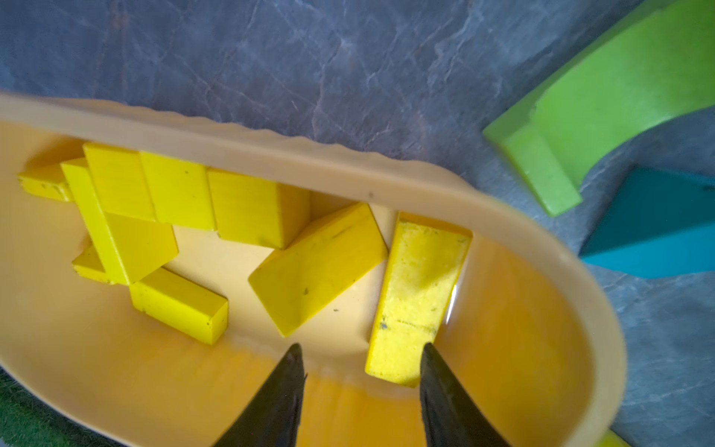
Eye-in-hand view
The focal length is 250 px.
remaining end effector advance to the teal block at [651, 238] = 0.8 cm
the lime-green arch-shaped block at [639, 79] alignment move from the tool axis = right 8.1 cm / up 8.9 cm
the long yellow bar at [430, 244] offset left or right of the fingertips = right 2.8 cm
required lateral move for the yellow-orange oval plastic tub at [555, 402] = right
pre-approach end effector alignment for the teal block at [651, 238] = right 9.4 cm / up 4.6 cm
the lime-green arch-shaped block at [639, 79] forward separation from the gripper tips along the gripper's pointing direction = 2.0 cm
